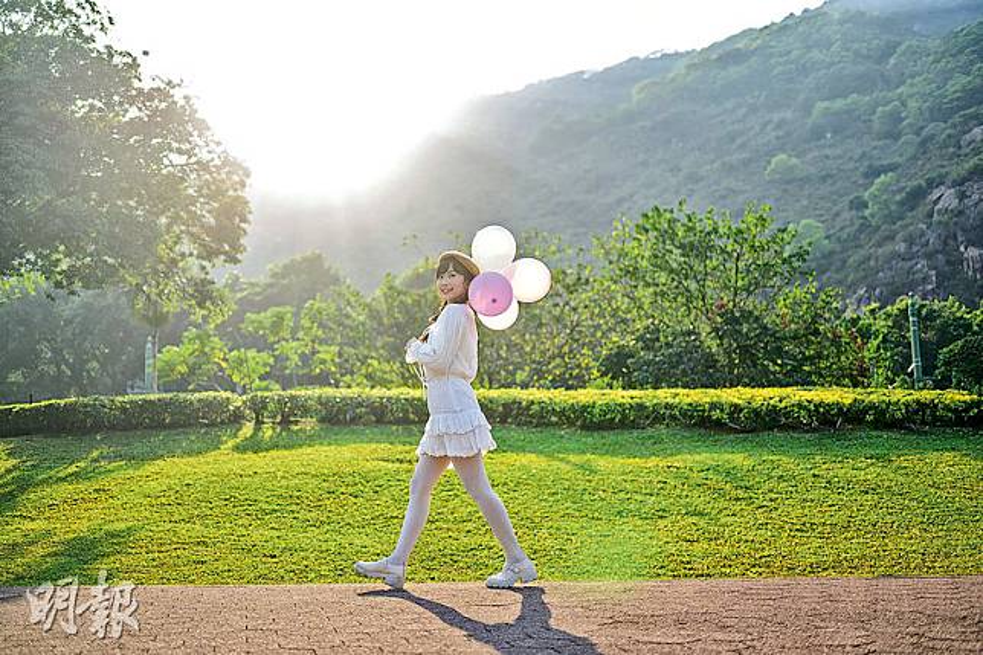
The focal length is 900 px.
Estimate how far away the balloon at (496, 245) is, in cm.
593.8
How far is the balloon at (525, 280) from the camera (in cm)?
587.1
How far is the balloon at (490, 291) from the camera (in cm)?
546.1
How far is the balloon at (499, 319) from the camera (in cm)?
571.9
